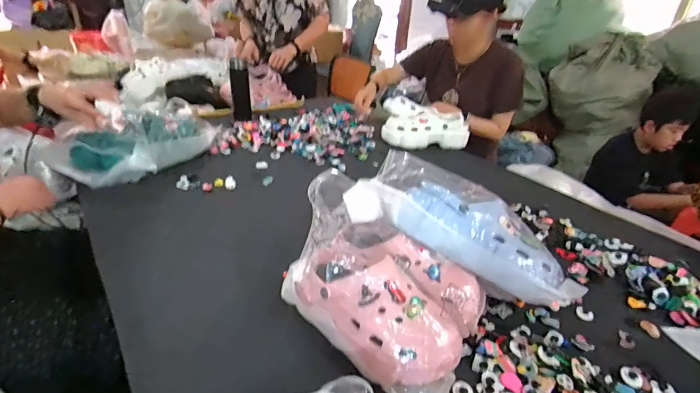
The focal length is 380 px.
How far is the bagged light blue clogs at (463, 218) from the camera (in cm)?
58.9
